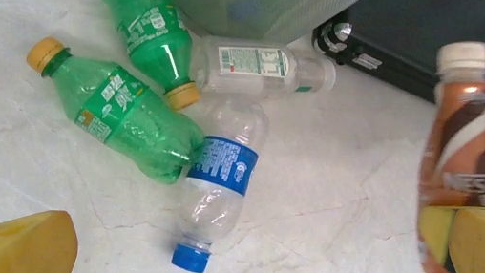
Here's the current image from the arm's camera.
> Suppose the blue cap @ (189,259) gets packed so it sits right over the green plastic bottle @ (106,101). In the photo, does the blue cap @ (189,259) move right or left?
Left
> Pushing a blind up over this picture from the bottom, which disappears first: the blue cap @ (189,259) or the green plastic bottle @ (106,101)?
The blue cap
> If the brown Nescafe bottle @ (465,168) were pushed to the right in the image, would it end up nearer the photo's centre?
No
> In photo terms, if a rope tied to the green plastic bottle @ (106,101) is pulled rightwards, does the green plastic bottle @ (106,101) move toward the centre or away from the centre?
Toward the centre
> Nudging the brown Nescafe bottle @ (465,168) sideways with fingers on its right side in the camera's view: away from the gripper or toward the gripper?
Toward the gripper
